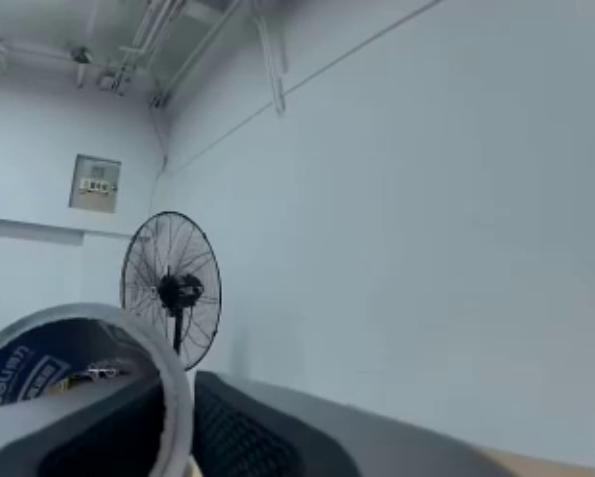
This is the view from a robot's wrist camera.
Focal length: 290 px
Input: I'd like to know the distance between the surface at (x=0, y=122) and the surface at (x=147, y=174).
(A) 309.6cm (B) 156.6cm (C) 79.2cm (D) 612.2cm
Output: B
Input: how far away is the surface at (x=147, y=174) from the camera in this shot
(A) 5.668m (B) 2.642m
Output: B
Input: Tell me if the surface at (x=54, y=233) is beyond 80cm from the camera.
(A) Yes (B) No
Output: A
